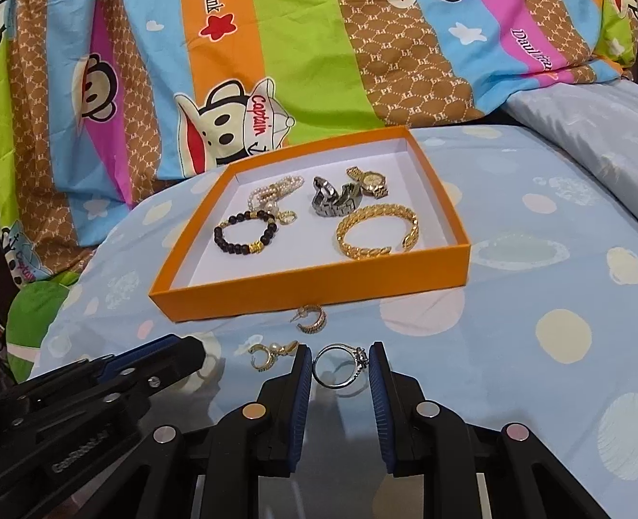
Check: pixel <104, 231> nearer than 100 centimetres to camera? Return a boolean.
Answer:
True
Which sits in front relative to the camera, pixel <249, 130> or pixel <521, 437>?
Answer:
Pixel <521, 437>.
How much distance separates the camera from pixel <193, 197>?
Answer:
Around 37.3 centimetres.
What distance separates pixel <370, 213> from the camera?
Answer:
Around 23.0 centimetres.
